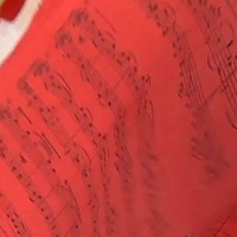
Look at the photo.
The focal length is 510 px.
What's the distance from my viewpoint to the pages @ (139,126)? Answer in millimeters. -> 273mm
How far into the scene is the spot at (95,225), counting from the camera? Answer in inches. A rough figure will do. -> 11in
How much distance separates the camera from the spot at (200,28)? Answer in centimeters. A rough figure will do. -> 26cm
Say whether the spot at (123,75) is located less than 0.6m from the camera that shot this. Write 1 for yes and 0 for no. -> 1
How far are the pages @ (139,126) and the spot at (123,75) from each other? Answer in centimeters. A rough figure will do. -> 3cm
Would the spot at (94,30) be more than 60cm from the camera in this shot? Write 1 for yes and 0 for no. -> 0
